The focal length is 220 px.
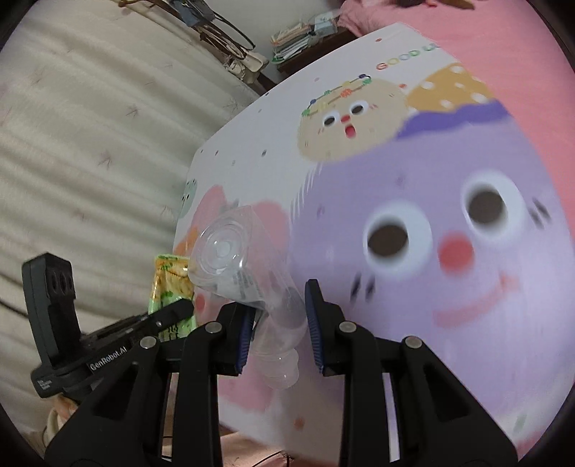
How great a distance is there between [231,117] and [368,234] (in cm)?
81.3

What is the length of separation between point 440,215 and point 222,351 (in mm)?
177

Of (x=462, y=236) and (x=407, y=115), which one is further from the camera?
(x=407, y=115)

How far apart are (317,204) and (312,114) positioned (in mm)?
158

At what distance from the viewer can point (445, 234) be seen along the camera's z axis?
0.139 metres

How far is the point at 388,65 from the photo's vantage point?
0.233 meters

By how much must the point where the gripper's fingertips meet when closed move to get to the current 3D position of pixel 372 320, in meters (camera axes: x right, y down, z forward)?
(0.071, 0.041, 0.027)

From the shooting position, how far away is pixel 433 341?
117 millimetres

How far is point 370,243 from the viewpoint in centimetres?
18.2

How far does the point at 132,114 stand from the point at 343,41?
3.063 ft

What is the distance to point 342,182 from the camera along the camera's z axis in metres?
0.223

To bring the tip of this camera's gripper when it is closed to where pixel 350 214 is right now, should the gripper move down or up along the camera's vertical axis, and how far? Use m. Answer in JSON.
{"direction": "up", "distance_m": 0.046}

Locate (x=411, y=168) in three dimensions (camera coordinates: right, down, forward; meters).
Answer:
(0.120, -0.053, 0.176)

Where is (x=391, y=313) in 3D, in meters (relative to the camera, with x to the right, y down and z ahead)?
(0.085, 0.069, 0.148)

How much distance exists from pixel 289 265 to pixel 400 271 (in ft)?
0.384

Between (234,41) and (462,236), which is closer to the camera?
(462,236)

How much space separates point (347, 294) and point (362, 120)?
0.199m

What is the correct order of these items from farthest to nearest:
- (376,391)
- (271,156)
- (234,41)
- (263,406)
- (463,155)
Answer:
1. (234,41)
2. (271,156)
3. (263,406)
4. (463,155)
5. (376,391)

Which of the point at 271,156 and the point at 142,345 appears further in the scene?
the point at 271,156

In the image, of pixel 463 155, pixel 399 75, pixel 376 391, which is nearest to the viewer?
pixel 376 391

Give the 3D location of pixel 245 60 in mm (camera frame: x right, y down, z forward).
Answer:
(-186, -814, 859)

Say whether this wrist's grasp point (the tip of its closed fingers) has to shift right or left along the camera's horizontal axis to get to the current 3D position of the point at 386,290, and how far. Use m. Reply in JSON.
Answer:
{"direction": "right", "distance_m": 0.082}

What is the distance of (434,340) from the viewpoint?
4.59 inches

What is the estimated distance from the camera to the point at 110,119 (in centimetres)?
42.8

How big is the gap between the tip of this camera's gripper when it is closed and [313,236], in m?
0.104

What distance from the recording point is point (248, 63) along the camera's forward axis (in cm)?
86.8

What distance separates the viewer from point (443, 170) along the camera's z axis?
153 mm
